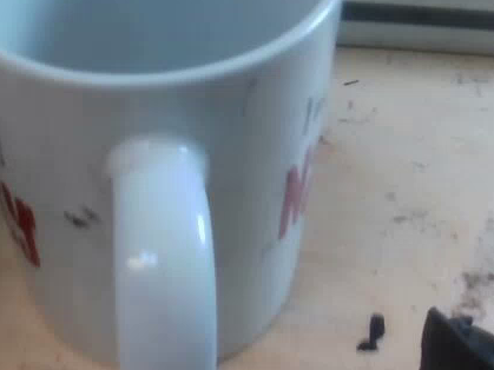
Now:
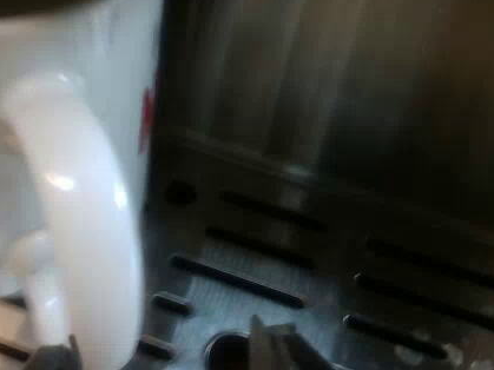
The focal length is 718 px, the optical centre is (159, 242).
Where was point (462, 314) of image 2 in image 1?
out of view
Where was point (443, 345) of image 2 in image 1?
out of view
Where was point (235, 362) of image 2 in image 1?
out of view
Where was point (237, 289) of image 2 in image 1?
out of view
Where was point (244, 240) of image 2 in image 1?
out of view
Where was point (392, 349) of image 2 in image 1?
out of view
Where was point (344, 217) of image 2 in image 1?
out of view
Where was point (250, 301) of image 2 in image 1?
out of view
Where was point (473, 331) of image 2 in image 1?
out of view
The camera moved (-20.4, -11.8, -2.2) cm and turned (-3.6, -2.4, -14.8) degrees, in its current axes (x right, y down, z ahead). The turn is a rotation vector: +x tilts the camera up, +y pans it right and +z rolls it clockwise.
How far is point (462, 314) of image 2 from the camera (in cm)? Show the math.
Same point in image 1: out of view, so can't triangulate
Estimated depth: about 22.1 cm
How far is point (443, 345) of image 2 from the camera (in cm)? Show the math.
Same point in image 1: out of view, so can't triangulate
Estimated depth: about 21.3 cm
